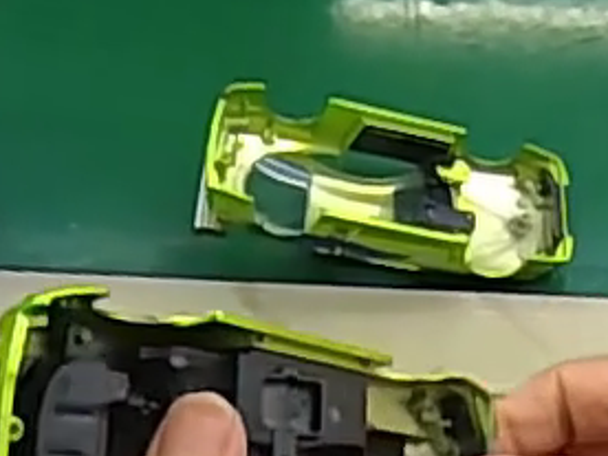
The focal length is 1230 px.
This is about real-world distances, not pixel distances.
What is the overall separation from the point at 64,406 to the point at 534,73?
328mm

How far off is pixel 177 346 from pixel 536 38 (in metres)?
0.312

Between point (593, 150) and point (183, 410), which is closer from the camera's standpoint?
point (183, 410)

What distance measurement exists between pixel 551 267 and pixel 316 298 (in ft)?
0.283

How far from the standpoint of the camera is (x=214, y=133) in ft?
1.454

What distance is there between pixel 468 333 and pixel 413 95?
13.1cm

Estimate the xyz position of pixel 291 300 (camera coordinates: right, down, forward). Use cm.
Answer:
(-0.4, 2.6, 44.1)

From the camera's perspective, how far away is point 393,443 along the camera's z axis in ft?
0.972

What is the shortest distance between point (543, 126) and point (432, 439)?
228 millimetres

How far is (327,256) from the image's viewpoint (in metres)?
0.474

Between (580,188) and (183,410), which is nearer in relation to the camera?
(183,410)

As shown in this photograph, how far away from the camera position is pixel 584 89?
507 mm

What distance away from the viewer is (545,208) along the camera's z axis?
18.29 inches

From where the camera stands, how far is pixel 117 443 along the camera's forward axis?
0.240 metres

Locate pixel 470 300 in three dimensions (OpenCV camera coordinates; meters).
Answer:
(0.059, 0.026, 0.435)

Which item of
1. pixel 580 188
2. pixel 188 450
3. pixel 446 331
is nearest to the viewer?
pixel 188 450

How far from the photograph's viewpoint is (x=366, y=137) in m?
0.460

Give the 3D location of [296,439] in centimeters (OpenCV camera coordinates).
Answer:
(-0.2, 4.5, 26.2)

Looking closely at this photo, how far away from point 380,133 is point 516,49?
0.097 m

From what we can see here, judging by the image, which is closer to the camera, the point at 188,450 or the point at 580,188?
the point at 188,450

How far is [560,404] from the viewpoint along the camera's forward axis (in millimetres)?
313

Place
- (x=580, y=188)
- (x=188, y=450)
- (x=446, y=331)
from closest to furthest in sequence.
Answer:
(x=188, y=450) → (x=446, y=331) → (x=580, y=188)

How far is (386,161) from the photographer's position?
0.464 m
